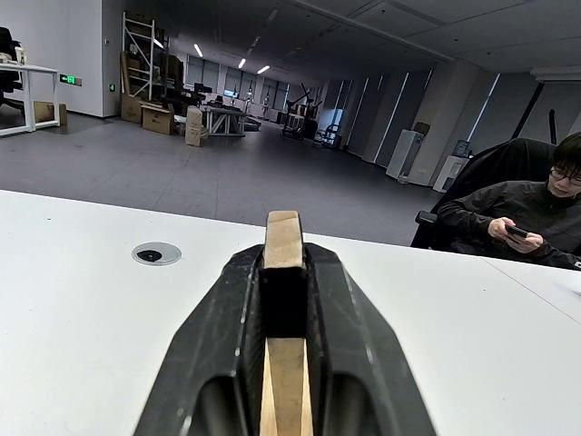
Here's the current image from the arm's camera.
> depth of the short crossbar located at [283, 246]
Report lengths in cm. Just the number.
8.3
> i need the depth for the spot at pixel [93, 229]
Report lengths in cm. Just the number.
37.6
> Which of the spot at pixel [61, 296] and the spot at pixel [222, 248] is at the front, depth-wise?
spot at pixel [61, 296]
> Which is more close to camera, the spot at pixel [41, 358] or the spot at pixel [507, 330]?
spot at pixel [41, 358]
